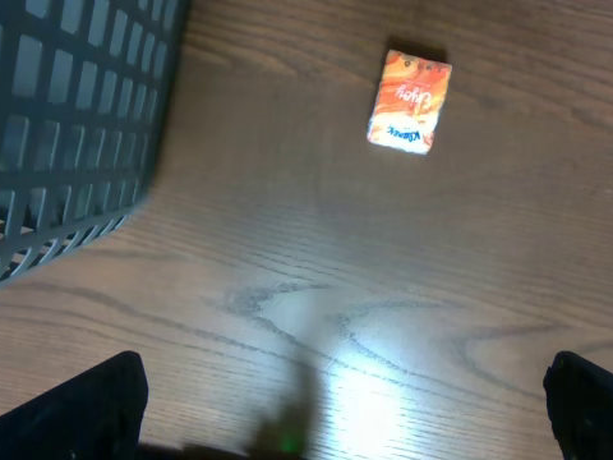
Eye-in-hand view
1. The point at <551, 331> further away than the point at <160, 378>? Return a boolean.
False
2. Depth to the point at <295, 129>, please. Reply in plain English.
About 14.8 inches.
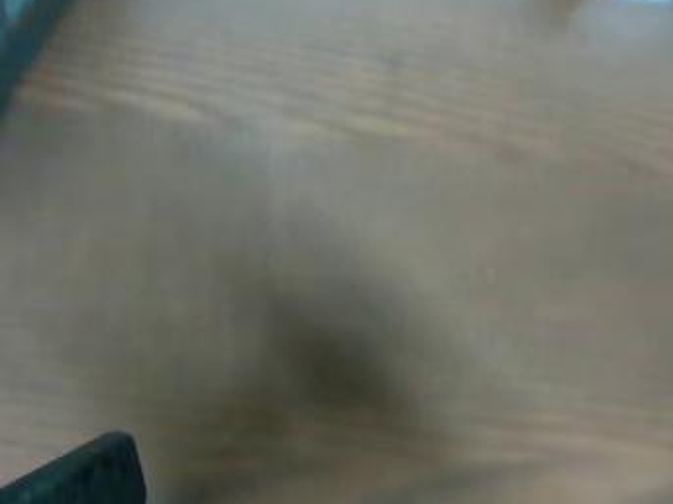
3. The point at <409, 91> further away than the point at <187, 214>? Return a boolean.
True
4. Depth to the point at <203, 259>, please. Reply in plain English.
About 12.8 inches.
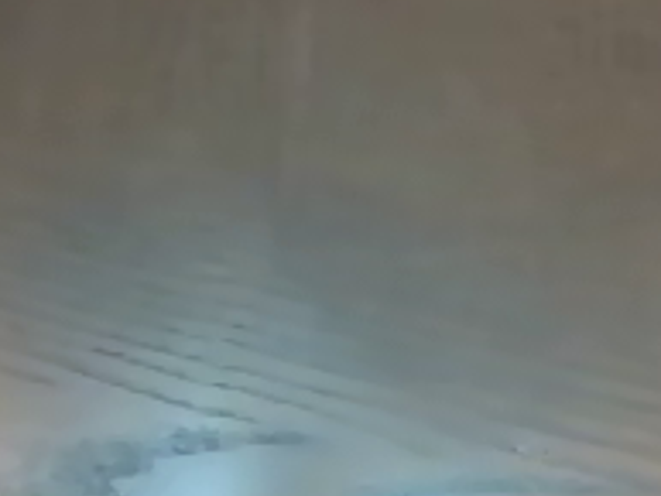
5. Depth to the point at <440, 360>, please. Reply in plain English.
About 15.2 inches.
